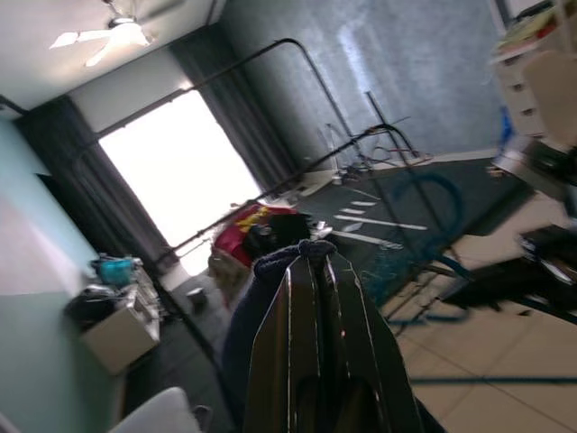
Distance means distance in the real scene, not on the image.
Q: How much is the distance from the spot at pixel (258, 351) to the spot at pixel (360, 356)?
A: About 2.0 cm.
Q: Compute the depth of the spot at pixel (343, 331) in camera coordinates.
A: It's 7.4 cm away.
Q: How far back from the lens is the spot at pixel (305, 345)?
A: The camera is 7.1 cm from the spot at pixel (305, 345).
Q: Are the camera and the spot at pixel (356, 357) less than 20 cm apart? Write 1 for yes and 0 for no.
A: 1
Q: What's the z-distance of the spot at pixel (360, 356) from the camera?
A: I'd say 6.9 cm.
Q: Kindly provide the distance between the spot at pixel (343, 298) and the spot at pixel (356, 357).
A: Just about 1.6 cm.
